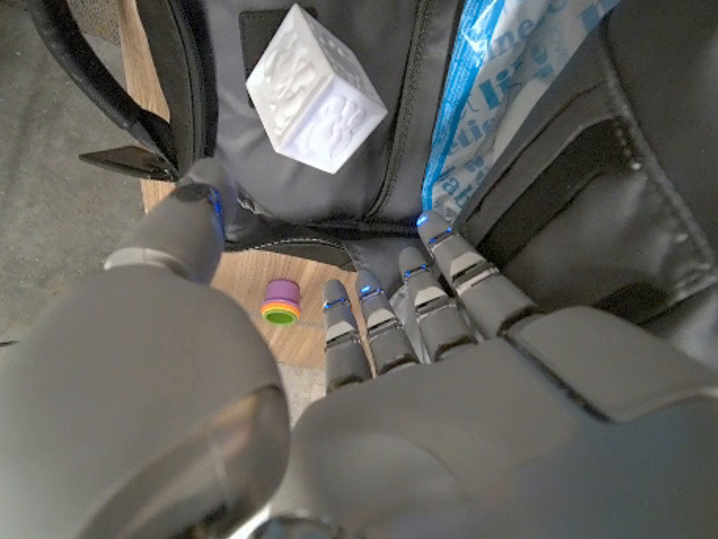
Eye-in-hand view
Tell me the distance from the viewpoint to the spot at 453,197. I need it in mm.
Roughly 284 millimeters from the viewpoint.
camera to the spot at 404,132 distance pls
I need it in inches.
About 10.5 inches from the camera.
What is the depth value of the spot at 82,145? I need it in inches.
Roughly 34.7 inches.
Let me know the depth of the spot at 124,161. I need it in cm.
It's 30.0 centimeters away.
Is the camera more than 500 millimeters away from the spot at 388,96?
no
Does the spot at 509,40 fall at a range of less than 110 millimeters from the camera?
no
